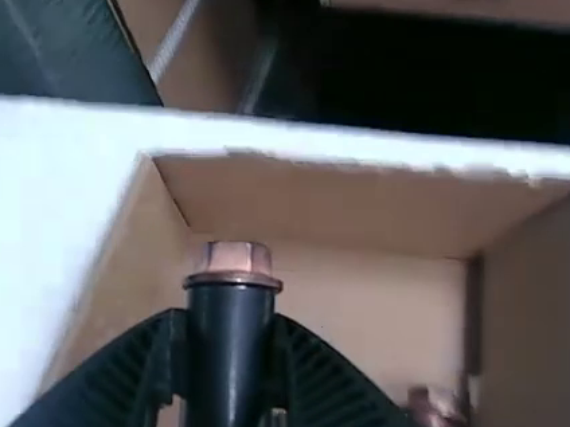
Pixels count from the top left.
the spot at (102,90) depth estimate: 1.121 m
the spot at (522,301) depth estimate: 0.200 m
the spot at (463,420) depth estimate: 0.197 m
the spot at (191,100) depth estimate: 1.260 m
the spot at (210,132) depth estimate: 0.332 m
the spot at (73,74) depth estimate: 1.057 m
